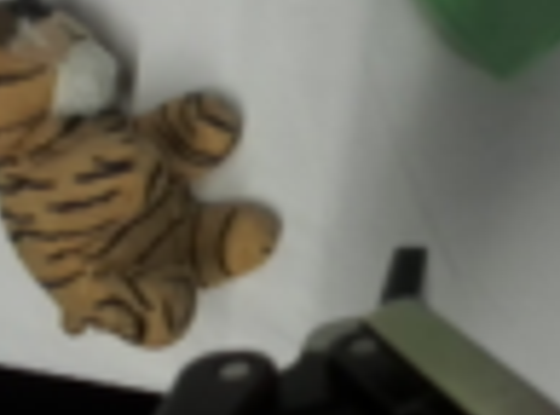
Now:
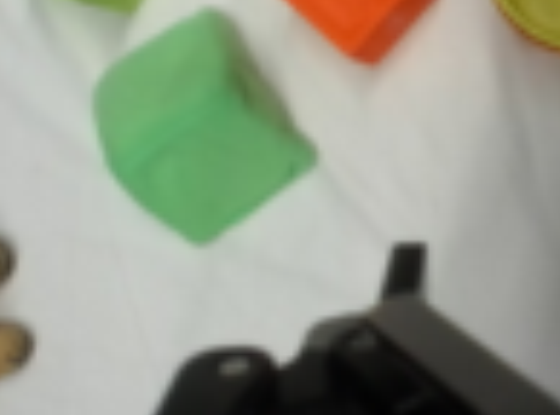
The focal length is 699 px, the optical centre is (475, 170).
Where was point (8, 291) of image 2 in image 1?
[237, 161]
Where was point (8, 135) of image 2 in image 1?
out of view
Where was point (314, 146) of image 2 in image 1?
out of view
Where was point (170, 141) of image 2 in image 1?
out of view
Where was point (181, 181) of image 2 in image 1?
out of view
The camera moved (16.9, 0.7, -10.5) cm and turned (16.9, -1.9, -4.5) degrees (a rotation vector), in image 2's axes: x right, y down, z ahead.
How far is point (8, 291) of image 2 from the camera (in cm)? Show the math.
Match in image 1: (237, 161)
Lens distortion: small
Without the rotation = (237, 161) rotated by (-16.9, 1.9, 4.5) degrees = (248, 353)
Parallax in x = 248 - 8 = 240 px
Pixels from centre = 248 - 475 = -227 px
Depth = (focal length * move right - pixels from centre * move ahead) / parallax = (699 * 16.9 - (-227) * (-10.5)) / 240 = (11813.1 - 2383.5) / 240 = 9429.6 / 240 = 39.3 cm
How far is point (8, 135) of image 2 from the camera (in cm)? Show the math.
Match in image 1: out of view, so can't triangulate
Depth by eye ≈ 38.4 cm
